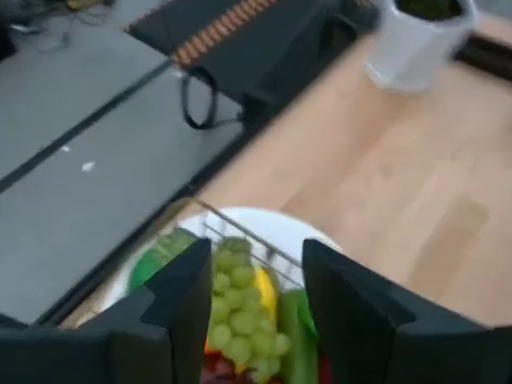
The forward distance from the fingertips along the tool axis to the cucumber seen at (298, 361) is 141 mm.
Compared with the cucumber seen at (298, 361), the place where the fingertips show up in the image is higher.
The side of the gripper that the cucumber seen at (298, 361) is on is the right.
